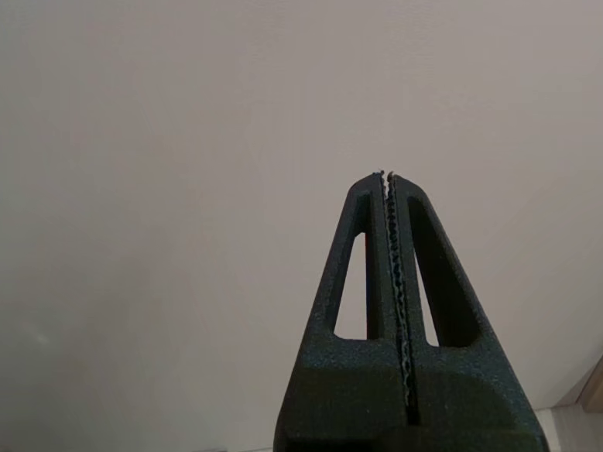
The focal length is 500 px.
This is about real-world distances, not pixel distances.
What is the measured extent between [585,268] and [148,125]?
0.486 meters

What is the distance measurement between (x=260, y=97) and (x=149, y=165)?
0.116m

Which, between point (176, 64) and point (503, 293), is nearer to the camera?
point (176, 64)

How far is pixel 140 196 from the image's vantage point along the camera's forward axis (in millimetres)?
458

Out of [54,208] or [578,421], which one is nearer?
[54,208]

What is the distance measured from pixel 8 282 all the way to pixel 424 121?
0.446 meters

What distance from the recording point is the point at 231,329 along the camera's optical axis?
1.969 feet

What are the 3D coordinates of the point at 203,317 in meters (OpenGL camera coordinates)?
(-0.111, -0.105, -0.582)

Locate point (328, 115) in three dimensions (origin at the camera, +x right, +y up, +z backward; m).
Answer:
(0.023, 0.090, -0.406)

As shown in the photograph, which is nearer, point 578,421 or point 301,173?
point 301,173

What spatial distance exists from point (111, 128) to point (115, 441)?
0.577 metres

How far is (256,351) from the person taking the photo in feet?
2.079

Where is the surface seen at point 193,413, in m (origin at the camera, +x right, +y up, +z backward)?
(-0.156, -0.272, -0.741)

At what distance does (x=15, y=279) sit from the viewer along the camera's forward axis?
1.740ft

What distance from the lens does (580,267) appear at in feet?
1.791

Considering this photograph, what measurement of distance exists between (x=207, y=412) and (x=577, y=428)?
57.1 centimetres

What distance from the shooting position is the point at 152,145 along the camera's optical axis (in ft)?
1.379

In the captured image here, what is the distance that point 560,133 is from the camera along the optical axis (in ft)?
1.389

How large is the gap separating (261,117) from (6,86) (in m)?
0.189

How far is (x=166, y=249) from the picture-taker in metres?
0.503

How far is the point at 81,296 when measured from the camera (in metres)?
0.550
